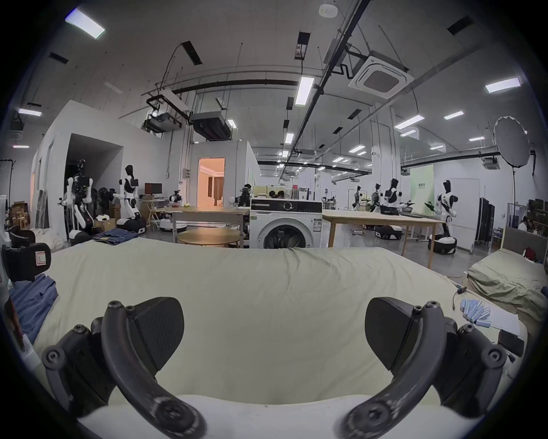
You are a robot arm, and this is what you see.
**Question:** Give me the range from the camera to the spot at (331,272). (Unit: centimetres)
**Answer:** 58.9 cm

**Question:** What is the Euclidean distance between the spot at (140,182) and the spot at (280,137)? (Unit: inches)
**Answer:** 277.9 in

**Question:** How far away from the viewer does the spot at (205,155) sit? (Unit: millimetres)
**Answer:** 5870 mm

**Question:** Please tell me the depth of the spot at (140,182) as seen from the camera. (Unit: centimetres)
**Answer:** 401.0 cm

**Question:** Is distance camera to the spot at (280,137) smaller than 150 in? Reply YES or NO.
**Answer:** NO

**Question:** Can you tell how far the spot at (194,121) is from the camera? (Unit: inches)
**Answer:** 168.5 in

